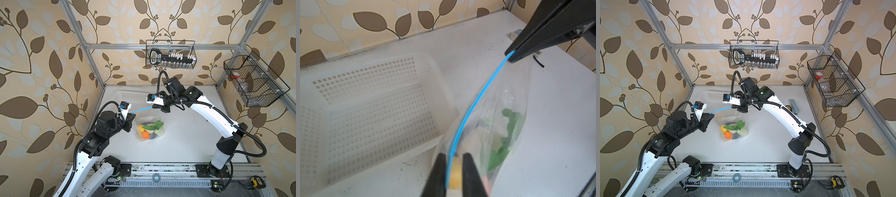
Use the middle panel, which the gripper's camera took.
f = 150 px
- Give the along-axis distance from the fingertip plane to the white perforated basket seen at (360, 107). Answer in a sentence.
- The gripper's remaining advance to be level with the white perforated basket seen at (360, 107) is 28.3 centimeters.
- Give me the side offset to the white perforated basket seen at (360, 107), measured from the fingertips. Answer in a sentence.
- In the left-right direction, the white perforated basket seen at (360, 107) is displaced from the claw by 26.9 centimeters to the left.
